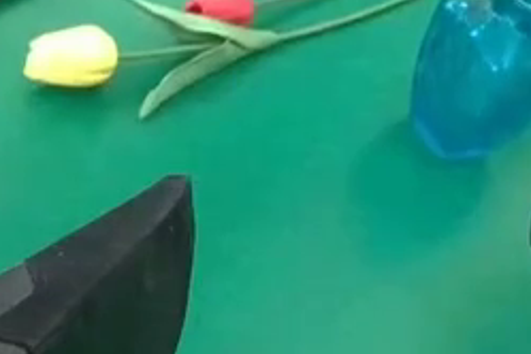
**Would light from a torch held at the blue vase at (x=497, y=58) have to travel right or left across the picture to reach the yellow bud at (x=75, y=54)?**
Left

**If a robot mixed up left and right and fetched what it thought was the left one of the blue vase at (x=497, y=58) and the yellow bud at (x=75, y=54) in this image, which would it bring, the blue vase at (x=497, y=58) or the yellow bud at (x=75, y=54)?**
The blue vase

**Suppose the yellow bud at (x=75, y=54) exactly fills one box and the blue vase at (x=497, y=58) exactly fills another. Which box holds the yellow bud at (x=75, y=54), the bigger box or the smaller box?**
The smaller box

